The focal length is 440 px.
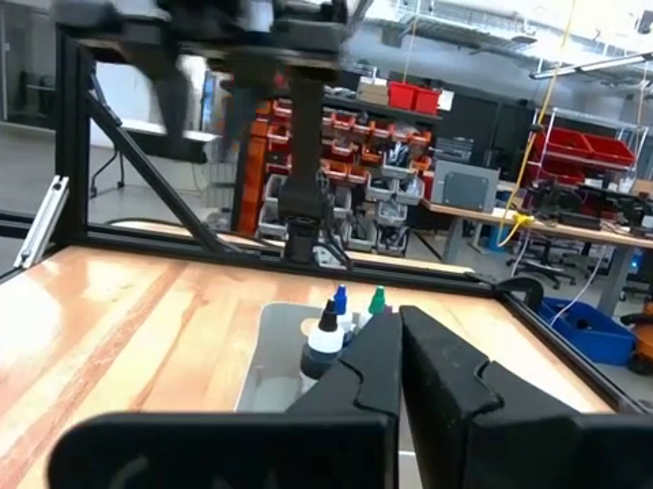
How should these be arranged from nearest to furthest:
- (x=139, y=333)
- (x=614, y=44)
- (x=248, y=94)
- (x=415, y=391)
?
1. (x=415, y=391)
2. (x=248, y=94)
3. (x=139, y=333)
4. (x=614, y=44)

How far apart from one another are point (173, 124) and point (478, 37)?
5311mm

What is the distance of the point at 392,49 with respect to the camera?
16.009ft

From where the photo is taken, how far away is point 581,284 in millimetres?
3667

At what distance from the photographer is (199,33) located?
11.40 inches

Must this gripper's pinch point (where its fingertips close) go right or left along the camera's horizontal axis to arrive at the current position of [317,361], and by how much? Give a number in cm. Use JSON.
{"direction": "left", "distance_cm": 2.4}

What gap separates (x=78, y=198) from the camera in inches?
27.42

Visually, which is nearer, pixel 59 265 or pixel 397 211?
pixel 59 265

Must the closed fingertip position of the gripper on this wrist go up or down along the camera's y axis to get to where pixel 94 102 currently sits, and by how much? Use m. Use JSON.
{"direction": "up", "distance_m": 0.226}

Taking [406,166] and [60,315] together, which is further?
[406,166]

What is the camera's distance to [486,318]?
683mm

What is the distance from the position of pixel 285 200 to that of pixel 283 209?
17 millimetres

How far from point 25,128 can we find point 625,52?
6.53 metres

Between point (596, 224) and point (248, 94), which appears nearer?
point (248, 94)

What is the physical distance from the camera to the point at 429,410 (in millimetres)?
77

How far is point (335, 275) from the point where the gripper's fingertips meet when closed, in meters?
0.64

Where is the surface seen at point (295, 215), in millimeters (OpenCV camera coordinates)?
(-48, -47, 715)

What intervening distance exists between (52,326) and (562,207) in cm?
285.0

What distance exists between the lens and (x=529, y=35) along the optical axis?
15.391 feet

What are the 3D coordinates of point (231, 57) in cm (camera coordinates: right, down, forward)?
(-6.0, -12.0, 28.5)

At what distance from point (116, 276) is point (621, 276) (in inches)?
118.97

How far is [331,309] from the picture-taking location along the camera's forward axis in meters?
0.36

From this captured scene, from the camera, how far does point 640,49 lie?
175.60 inches

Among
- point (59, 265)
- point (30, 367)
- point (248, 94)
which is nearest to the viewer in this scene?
point (248, 94)

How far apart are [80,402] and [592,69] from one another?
5851 mm

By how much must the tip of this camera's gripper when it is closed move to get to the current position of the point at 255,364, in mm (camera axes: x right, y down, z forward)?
(-82, 90, 296)

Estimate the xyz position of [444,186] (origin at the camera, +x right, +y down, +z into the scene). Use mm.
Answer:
(622, -304, 2281)
